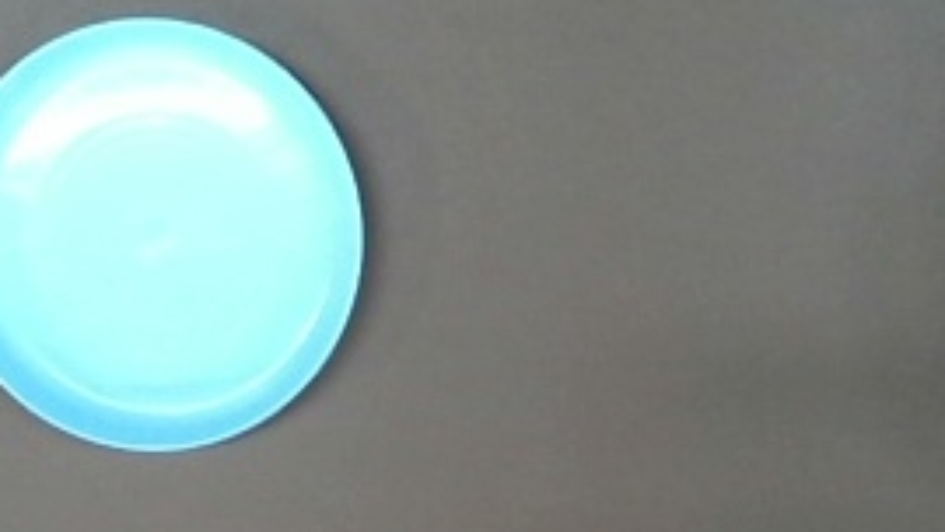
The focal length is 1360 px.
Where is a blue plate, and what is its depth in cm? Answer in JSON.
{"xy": [148, 232], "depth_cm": 59.8}
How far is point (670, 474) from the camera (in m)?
0.606
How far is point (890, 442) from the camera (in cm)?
59.6
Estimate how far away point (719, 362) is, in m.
0.595
